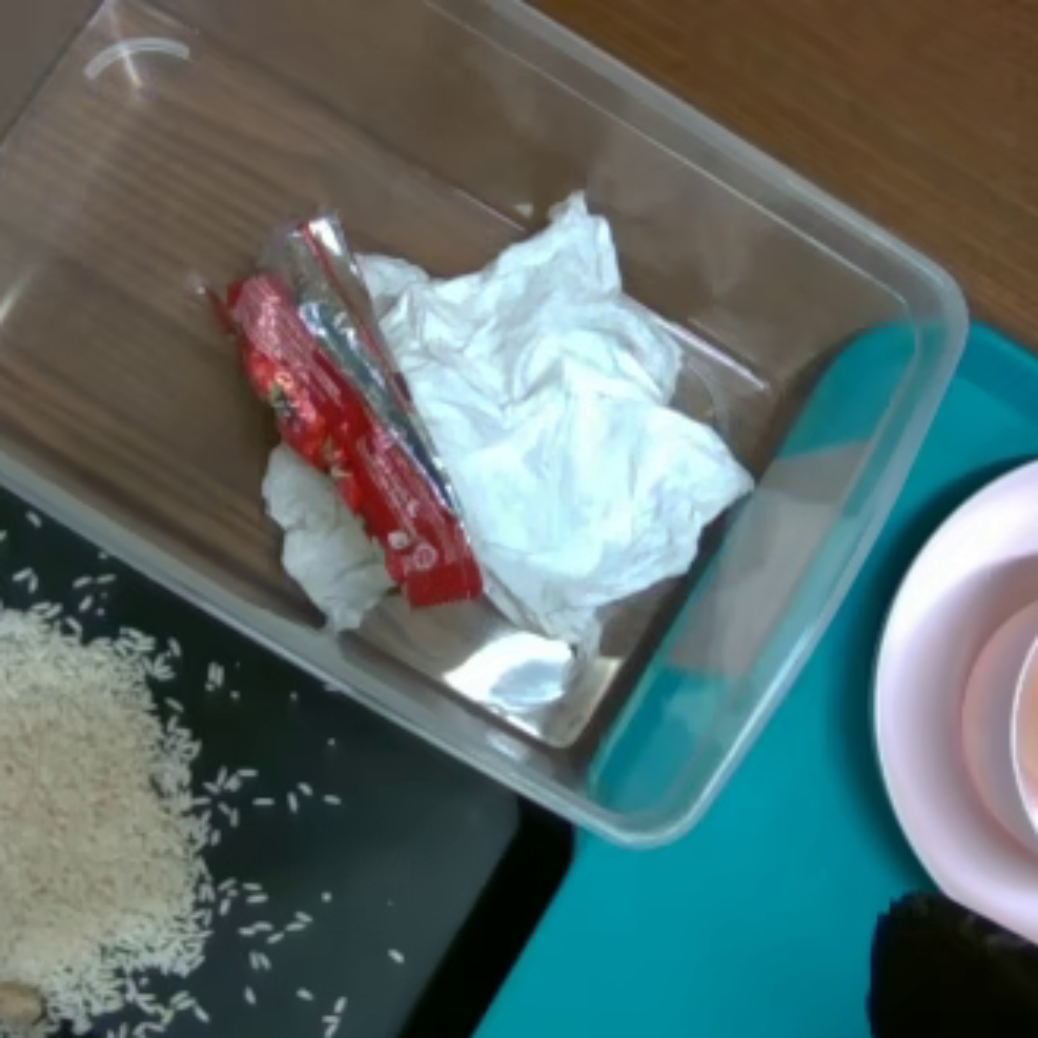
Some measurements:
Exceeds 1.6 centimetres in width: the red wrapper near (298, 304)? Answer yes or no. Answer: yes
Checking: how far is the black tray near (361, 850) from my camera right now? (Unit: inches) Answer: 14.3
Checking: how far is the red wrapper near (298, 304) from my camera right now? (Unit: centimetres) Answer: 32.2
